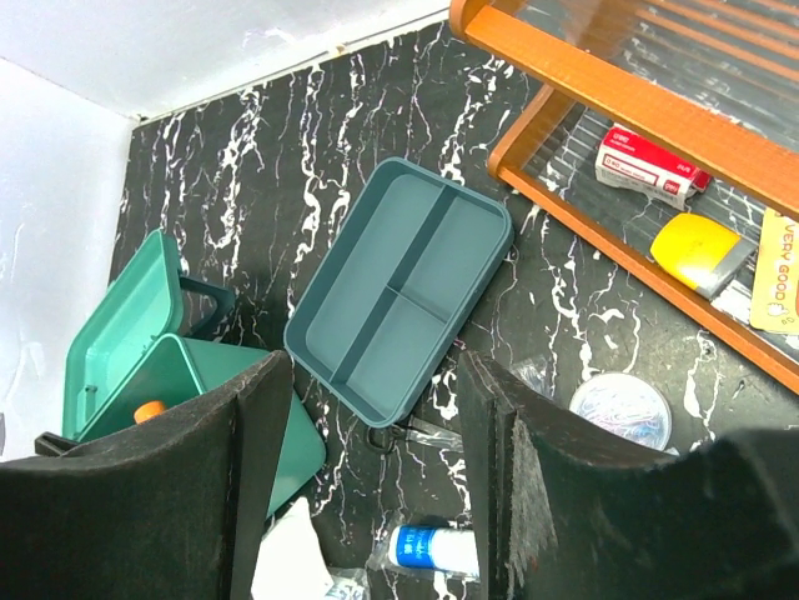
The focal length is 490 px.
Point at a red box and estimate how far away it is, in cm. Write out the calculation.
Position in the image: (649, 163)
Opposite edges: (599, 147), (690, 197)
Apparent span = √((690 − 599)² + (197 − 147)²) = 104 px
Physical span ≈ 7.1 cm
Depth = focal length × physical span / apparent span = 490 × 7.1 / 104 = 33.5 cm
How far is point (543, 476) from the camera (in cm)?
6.6
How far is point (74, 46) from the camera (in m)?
0.630
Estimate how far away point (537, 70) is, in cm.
25.5
